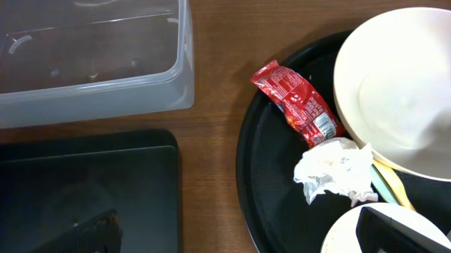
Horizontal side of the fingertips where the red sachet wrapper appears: right
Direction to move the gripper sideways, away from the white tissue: left.
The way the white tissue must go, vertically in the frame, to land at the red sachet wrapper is up.
